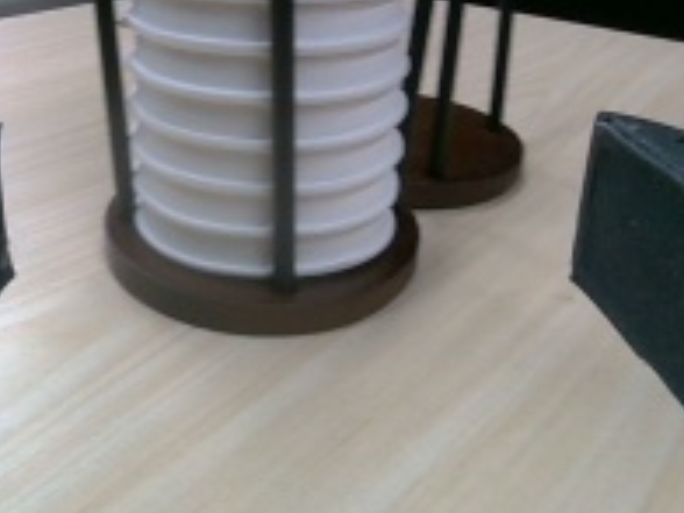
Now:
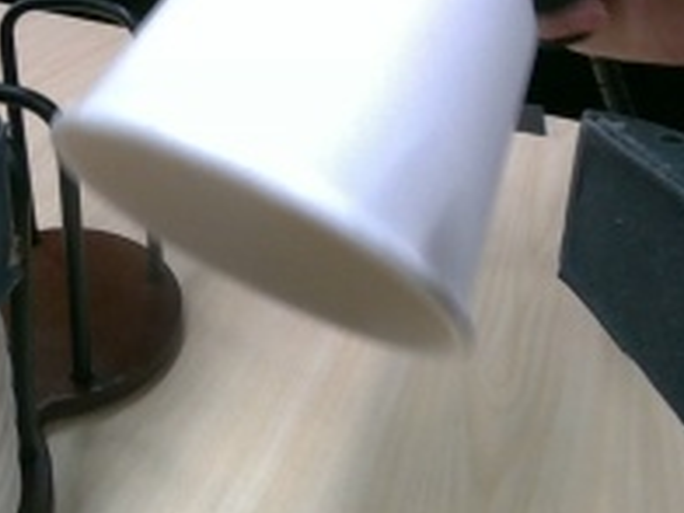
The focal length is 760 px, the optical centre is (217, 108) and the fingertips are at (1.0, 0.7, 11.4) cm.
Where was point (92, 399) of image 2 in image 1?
[445, 199]
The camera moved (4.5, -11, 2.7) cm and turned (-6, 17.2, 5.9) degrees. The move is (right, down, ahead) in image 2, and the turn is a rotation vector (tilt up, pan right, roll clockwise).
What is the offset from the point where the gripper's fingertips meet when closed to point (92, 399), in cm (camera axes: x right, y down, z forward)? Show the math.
Same point in image 1: (445, 199)
Lens distortion: small
Corrected for the turn = (445, 199) rotated by (6, -17.2, -5.9) degrees = (214, 105)
Disparity in y = 105 − 399 = -294 px
Pixels from centre = 105 − 108 = -3 px
Depth = (focal length × move down − pixels from centre × move ahead) ÷ disparity = (760 × (-11) − (-3) × 2.7) ÷ (-294) = (-8360 − (-8.1)) ÷ (-294) = -8351.9 ÷ (-294) = 28.4 cm
Right of the camera = (x − centre x) × depth ÷ focal length = (92 − 217) × 28.4 ÷ 760 = -4.7 cm
Down from the camera = (y − centre y) × depth ÷ focal length = (399 − 108) × 28.4 ÷ 760 = 10.9 cm
From the fingertips = (right, down, depth) − fingertips = (-4.7, 10.9, 28.4) − (1.0, 0.7, 11.4) = (-5.7, 10.2, 17.0) cm
Between the fingers? no
